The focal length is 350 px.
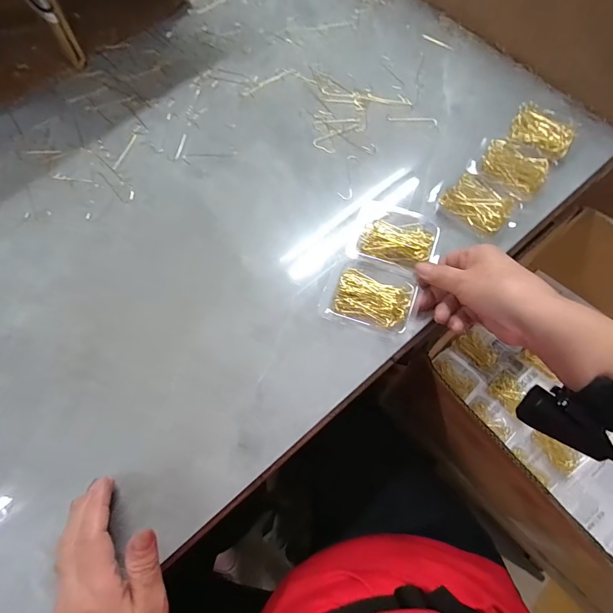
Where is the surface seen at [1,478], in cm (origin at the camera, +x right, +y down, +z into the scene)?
(-26.9, 15.5, 33.3)

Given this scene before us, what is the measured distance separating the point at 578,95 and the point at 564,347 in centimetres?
41.0

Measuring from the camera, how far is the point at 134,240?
41.8 cm

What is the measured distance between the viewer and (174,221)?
422mm

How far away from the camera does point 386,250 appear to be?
0.364 metres

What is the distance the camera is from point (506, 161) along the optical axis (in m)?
0.392

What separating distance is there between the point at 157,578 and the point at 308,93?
539 mm

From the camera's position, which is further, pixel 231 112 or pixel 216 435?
pixel 231 112

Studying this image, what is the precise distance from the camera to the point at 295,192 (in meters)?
0.428

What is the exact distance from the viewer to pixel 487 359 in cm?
55.9

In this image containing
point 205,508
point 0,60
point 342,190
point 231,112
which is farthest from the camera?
point 0,60

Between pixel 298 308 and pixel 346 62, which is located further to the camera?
pixel 346 62

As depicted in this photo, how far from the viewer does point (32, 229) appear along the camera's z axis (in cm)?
44.1

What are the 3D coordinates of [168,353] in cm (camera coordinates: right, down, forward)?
(-13.6, 4.9, 36.9)

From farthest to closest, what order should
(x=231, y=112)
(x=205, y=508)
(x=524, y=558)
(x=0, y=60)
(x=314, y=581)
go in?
(x=524, y=558) > (x=0, y=60) > (x=231, y=112) > (x=314, y=581) > (x=205, y=508)

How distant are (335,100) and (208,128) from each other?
0.166 meters

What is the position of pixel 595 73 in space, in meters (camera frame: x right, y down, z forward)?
(0.351, -0.280, 0.420)

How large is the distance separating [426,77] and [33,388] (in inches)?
22.99

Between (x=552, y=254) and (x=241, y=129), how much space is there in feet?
1.647

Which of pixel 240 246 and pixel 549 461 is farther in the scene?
pixel 549 461

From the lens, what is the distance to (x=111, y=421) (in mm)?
345

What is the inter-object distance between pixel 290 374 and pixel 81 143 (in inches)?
15.81

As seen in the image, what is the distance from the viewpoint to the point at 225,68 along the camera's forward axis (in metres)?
0.521
